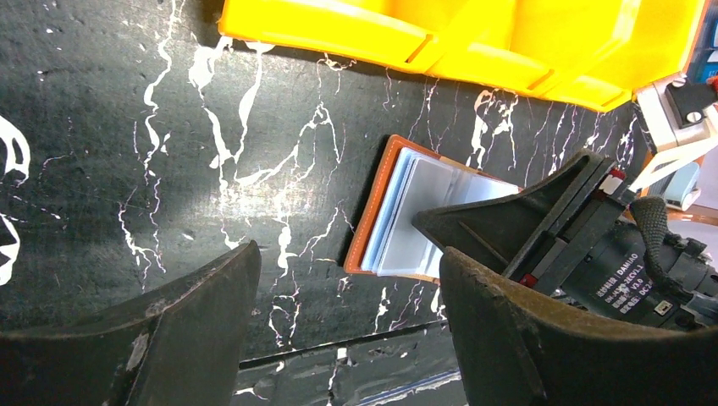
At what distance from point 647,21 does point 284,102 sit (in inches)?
12.95

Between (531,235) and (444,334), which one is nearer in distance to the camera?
(531,235)

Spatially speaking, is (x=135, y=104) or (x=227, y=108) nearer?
(x=135, y=104)

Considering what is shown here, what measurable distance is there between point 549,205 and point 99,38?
242 mm

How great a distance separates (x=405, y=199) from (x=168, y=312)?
0.681ft

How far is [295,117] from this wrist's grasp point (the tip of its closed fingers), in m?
0.105

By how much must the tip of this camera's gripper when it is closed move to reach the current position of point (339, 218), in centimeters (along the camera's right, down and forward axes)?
(-0.6, -0.9, 10.8)

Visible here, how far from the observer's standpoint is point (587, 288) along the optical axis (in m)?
0.204

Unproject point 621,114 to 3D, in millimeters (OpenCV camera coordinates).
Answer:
(322, -110, 431)

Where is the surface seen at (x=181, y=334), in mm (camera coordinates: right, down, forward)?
(-39, 29, 83)

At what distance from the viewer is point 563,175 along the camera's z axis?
0.201 metres

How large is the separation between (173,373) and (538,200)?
201 mm

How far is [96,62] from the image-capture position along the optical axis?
0.162 metres

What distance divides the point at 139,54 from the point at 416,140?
182 mm

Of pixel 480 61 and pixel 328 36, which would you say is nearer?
pixel 328 36

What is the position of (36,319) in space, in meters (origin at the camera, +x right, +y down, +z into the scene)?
(-0.156, 0.056, 0.178)

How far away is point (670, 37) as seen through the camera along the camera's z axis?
0.303 m

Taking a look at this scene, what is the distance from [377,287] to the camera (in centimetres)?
29.6

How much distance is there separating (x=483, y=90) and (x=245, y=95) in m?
0.195

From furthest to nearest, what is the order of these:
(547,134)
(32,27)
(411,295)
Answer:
(547,134), (411,295), (32,27)

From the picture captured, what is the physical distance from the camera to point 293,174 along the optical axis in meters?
0.229

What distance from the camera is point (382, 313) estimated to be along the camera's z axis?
309 millimetres

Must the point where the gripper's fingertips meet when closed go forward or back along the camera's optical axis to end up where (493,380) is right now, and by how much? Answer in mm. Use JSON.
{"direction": "back", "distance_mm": 57}

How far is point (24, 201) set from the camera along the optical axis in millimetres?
163

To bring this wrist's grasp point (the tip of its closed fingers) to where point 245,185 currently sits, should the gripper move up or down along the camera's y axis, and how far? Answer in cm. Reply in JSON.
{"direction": "up", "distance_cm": 3.0}

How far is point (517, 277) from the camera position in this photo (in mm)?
208

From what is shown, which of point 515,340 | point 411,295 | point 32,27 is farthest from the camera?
point 411,295
